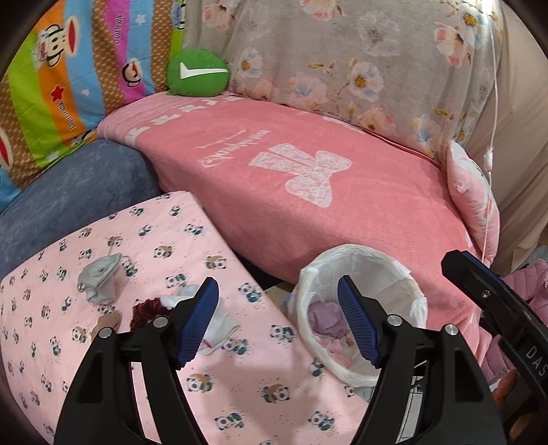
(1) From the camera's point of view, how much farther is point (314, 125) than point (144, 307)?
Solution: 0.523 m
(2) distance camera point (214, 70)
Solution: 0.864 m
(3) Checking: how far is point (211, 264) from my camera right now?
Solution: 0.334 m
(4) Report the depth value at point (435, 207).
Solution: 0.505 m
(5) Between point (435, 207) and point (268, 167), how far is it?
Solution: 0.504 m
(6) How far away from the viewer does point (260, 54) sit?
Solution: 0.769 m
